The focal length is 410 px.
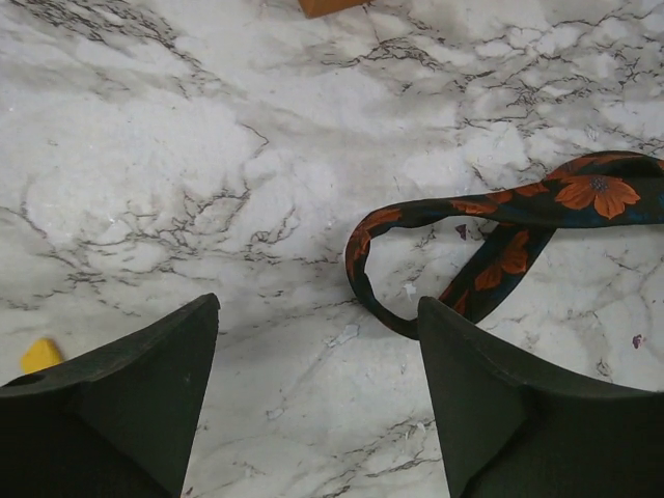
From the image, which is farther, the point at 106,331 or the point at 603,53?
the point at 603,53

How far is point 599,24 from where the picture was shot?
0.851 ft

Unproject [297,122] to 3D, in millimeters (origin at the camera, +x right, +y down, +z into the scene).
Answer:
(-19, -66, 205)

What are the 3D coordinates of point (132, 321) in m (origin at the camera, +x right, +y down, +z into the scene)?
(-0.093, 0.031, 0.184)

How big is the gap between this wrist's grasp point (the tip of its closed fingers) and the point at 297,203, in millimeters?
72

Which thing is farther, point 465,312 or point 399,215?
point 465,312

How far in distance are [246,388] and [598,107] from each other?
0.273 meters

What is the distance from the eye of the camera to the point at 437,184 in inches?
8.94

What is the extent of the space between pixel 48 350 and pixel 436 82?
0.232 m

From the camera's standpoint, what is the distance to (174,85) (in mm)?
189

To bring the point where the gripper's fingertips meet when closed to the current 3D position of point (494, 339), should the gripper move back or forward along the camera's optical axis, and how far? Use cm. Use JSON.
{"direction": "back", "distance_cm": 4.9}

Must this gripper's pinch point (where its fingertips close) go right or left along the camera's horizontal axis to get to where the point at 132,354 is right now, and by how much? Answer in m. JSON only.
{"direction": "left", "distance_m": 0.039}

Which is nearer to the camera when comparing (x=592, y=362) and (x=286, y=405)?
(x=286, y=405)

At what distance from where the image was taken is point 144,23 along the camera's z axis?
18.5cm

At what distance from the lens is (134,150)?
18.4 cm

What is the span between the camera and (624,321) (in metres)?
0.266

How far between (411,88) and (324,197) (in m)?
0.079

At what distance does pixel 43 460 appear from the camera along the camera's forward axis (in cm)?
6.1

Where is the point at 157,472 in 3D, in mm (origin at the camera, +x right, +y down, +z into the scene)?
(-43, 53, 98)

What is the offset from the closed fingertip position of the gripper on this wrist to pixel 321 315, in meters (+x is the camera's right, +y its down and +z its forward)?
(-0.001, 0.013, 0.060)

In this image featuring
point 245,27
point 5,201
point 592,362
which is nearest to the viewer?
point 5,201

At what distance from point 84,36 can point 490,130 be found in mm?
211

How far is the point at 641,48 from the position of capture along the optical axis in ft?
0.884

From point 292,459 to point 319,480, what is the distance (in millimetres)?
19

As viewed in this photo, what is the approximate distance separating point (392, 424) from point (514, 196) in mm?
135

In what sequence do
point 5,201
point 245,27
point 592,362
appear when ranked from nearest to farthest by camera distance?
point 5,201, point 245,27, point 592,362

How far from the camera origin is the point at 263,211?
20.0cm
